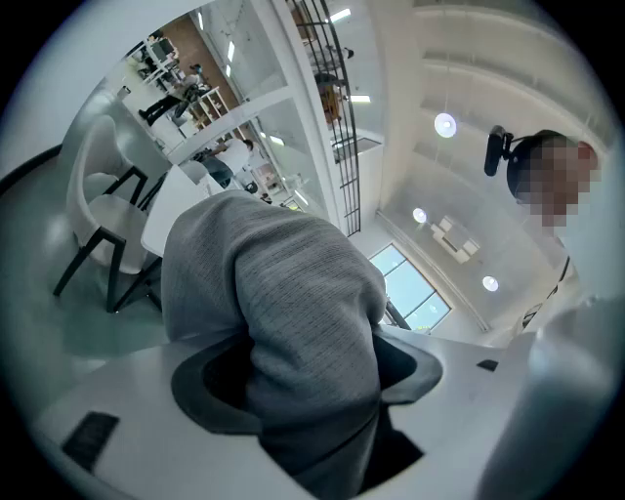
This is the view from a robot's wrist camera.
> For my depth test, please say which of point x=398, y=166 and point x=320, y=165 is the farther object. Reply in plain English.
Given point x=398, y=166 and point x=320, y=165, the farther one from the lens is point x=398, y=166.
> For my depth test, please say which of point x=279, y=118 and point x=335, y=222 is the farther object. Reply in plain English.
Given point x=279, y=118 and point x=335, y=222, the farther one from the lens is point x=335, y=222.
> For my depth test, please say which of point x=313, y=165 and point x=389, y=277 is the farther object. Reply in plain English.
Given point x=313, y=165 and point x=389, y=277, the farther one from the lens is point x=389, y=277.
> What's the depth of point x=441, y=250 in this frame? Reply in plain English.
The estimated depth of point x=441, y=250 from the camera is 4.39 m.
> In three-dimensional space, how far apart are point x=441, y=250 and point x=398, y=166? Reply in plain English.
Straight-line distance, point x=441, y=250 to point x=398, y=166: 3.48 m.
